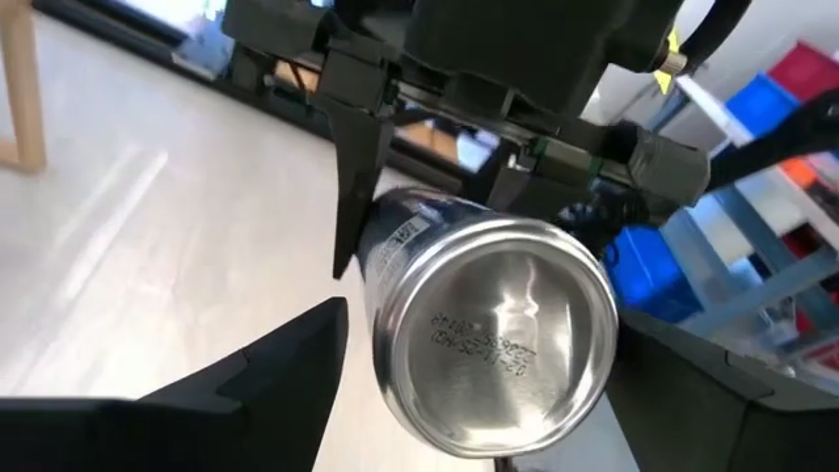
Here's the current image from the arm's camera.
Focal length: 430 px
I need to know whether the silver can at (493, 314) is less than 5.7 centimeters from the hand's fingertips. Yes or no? Yes.
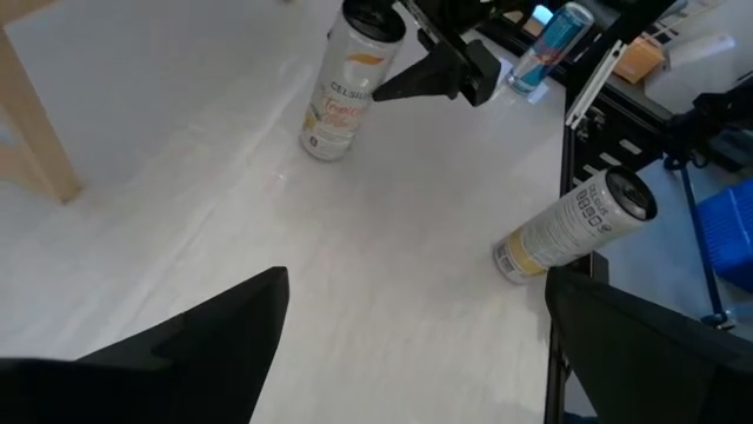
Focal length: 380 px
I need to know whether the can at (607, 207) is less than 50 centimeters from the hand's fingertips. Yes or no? Yes.
